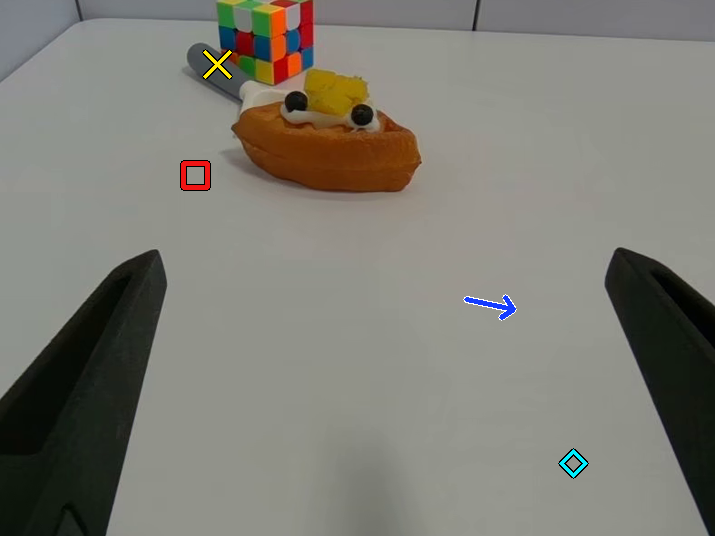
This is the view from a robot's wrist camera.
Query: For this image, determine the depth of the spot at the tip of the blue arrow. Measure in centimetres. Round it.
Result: About 28 cm.
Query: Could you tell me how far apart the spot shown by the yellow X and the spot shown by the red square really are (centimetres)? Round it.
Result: About 14 cm.
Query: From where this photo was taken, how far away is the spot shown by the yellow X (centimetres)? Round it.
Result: About 46 cm.
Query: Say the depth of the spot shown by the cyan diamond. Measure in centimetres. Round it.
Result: About 21 cm.
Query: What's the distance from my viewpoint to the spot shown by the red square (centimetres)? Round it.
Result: About 37 cm.
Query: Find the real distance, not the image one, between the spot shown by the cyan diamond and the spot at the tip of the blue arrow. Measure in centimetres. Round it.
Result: About 8 cm.
